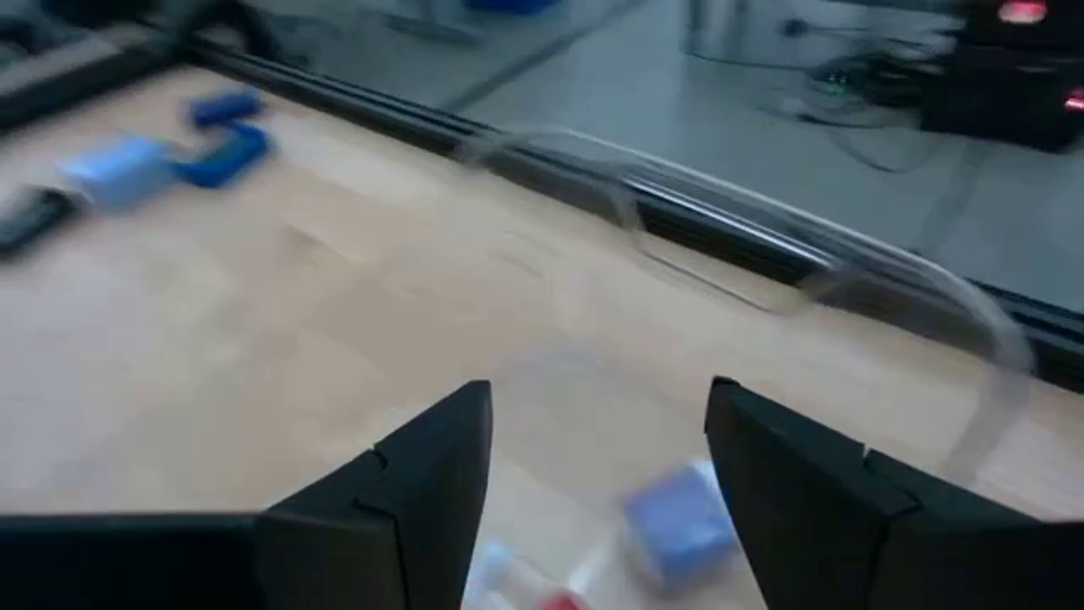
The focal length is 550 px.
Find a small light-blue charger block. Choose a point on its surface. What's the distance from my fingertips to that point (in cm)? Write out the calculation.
Where the fingertips would meet: at (597, 400), depth ≈ 10.9 cm
Small light-blue charger block: at (122, 171), depth ≈ 37.0 cm
Forward = object depth − fingertip depth = 37.0 − 10.9 = 26.1 cm
Right of the fingertips ≈ -29.8 cm
Down from the fingertips ≈ -11.1 cm
Total distance = √(forward² + right² + down²) = √(26.1² + (-29.8)² + (-11.1)²) = 41.1 cm
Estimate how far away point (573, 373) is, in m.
0.255
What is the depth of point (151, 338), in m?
0.289
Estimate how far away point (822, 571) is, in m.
0.068
